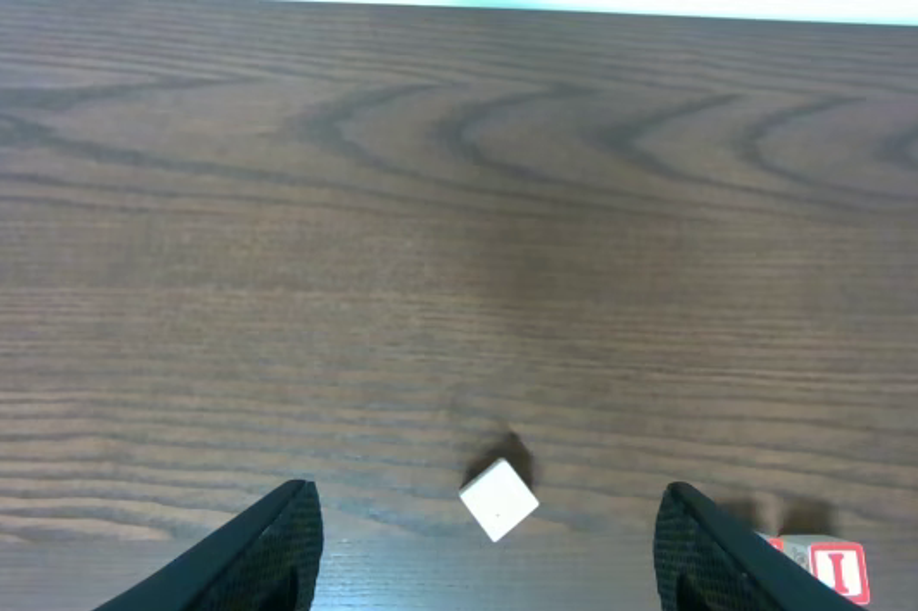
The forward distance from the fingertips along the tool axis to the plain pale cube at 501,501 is 147 mm.
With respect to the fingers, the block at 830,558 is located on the right.
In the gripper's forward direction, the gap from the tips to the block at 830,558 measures 136 mm.
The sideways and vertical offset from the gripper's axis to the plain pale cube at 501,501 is 9 mm right and 144 mm down.
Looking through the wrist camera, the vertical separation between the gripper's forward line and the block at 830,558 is 174 mm down.
